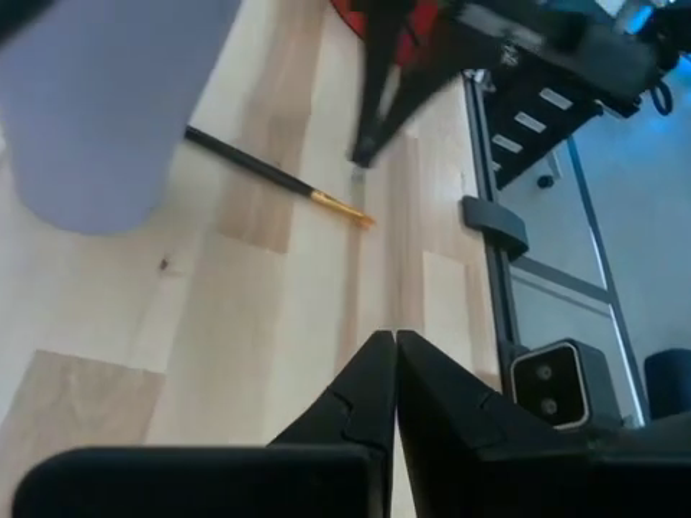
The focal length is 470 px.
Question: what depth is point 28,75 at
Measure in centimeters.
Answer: 13.3 centimeters

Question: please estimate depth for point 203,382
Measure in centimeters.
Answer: 19.7 centimeters

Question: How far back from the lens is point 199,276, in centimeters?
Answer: 21.9 centimeters

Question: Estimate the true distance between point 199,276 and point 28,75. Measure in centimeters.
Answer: 10.7 centimeters

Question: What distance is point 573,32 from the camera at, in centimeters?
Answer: 18.3 centimeters

